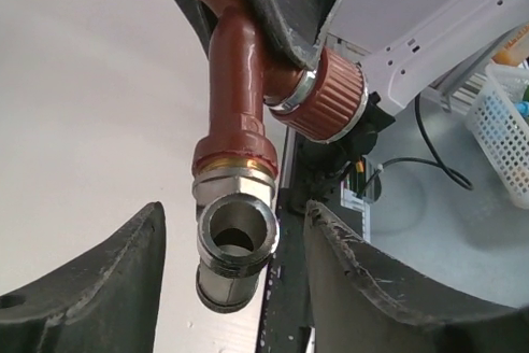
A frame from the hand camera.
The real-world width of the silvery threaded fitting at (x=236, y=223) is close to 19 millimeters.
